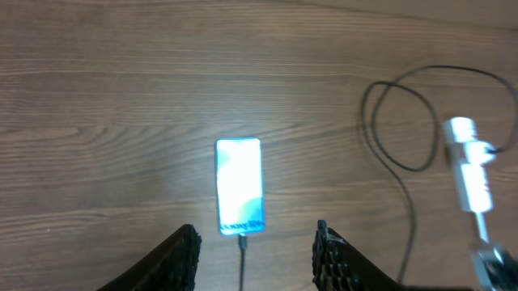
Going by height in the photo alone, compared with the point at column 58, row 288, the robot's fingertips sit higher.
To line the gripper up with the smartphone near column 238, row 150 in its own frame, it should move 3.6 cm to the left and 13.3 cm down.
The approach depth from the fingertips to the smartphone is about 33.0 cm.
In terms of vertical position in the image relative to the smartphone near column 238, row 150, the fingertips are further down.
